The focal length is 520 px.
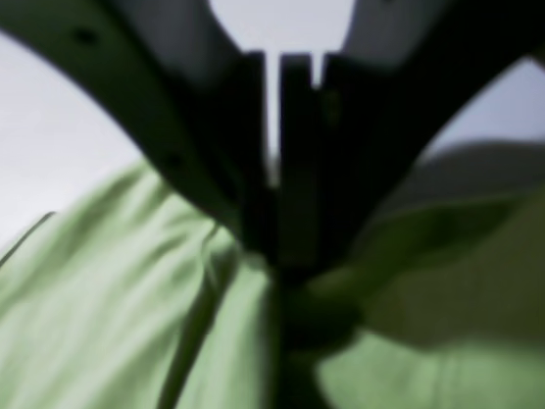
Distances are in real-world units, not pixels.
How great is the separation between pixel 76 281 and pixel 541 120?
0.444ft

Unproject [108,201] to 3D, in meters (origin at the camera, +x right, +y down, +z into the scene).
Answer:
(-0.054, -0.001, 0.172)

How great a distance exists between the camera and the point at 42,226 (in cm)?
19.3

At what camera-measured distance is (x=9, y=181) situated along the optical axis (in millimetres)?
275

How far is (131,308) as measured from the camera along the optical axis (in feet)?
0.45

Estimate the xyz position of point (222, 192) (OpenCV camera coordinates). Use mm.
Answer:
(-8, -2, 88)

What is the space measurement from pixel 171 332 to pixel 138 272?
28mm

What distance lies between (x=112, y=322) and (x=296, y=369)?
0.06 metres

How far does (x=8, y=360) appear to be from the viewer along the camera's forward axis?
16.7cm

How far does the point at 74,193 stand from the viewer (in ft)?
0.71

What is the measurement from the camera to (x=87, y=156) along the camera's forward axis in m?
0.23

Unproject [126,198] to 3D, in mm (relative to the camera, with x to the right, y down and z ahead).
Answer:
(-47, -2, 168)

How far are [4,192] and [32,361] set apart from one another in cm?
14.3

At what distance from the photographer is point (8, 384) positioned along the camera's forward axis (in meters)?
0.16

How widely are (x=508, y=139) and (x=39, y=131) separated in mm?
263

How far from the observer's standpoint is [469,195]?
0.331 ft

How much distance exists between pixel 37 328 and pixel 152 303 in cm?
5.7

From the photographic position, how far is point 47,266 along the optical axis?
0.590 ft
